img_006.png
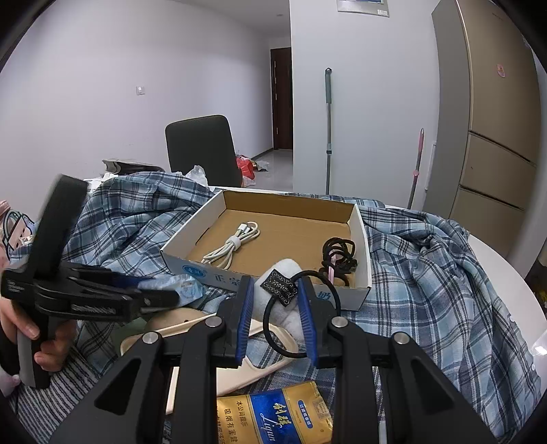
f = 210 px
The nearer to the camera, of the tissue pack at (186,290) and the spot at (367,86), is the tissue pack at (186,290).
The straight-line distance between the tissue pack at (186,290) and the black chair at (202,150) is 98 centimeters.
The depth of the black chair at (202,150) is 101 centimeters.
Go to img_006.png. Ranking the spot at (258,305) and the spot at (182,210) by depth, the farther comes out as the spot at (182,210).
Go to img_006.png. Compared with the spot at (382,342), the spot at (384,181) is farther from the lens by 114 centimeters.
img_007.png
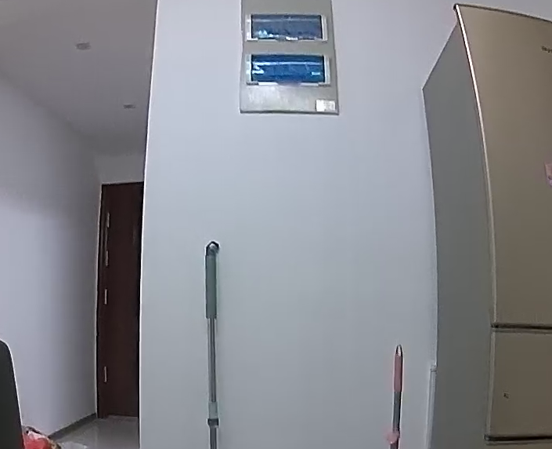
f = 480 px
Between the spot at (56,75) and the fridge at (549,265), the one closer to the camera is the fridge at (549,265).
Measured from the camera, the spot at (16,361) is 273 centimeters away.
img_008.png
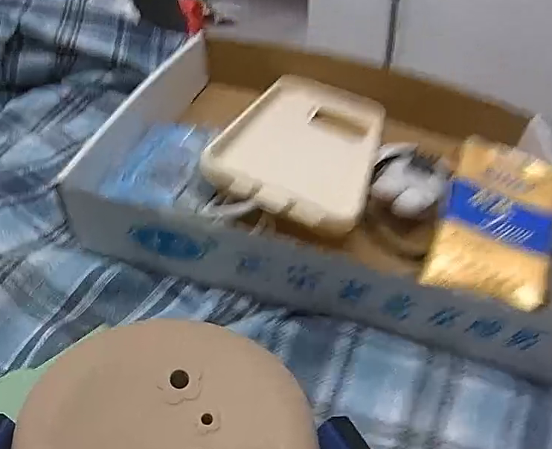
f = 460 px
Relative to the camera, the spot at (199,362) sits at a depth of 11 centimeters.
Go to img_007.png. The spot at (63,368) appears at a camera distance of 343 centimeters.
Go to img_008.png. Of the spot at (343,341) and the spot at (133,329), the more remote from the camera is the spot at (343,341).
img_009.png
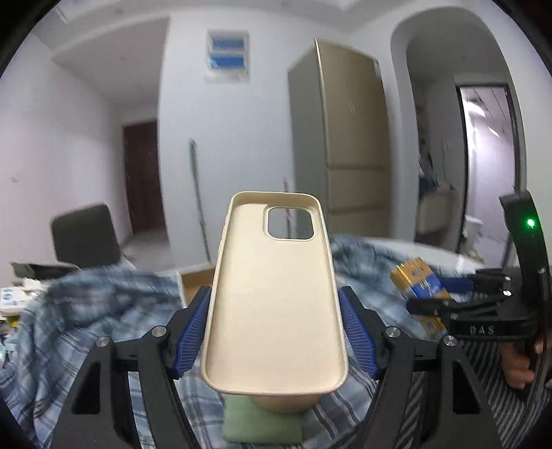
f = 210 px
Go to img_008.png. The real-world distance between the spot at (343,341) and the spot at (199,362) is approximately 7 centimeters.
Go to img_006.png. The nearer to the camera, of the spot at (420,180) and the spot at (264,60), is the spot at (420,180).
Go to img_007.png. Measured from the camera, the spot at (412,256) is 150 centimeters away.
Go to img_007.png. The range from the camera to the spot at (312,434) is 139 centimeters.
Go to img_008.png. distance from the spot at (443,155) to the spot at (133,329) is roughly 24 centimeters
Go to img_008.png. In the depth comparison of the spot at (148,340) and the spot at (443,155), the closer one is the spot at (148,340).
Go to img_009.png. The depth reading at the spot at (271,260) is 13 centimeters.
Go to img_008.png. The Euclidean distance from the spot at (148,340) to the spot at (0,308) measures 9 centimeters.
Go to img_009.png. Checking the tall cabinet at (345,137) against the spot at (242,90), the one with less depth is the tall cabinet at (345,137).
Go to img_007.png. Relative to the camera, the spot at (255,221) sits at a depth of 154 centimeters.
